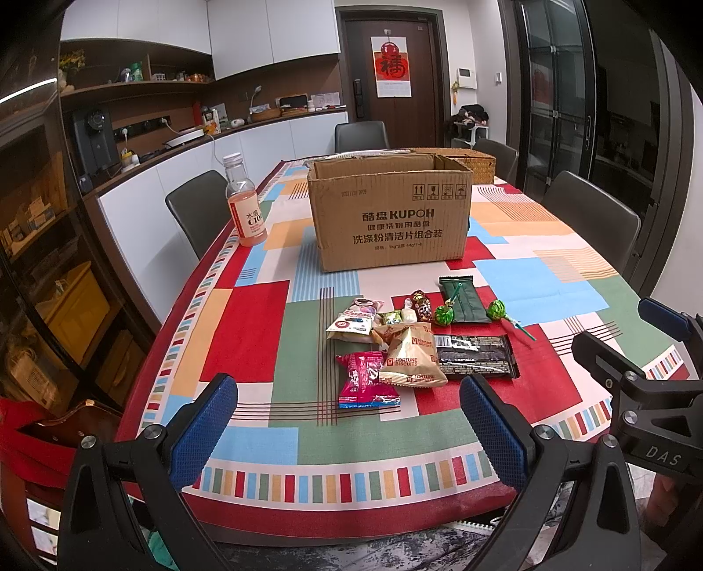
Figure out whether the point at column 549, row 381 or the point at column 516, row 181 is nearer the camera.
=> Looks like the point at column 549, row 381.
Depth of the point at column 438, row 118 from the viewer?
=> 2078 mm or so.
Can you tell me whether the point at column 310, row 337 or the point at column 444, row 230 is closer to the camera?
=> the point at column 310, row 337
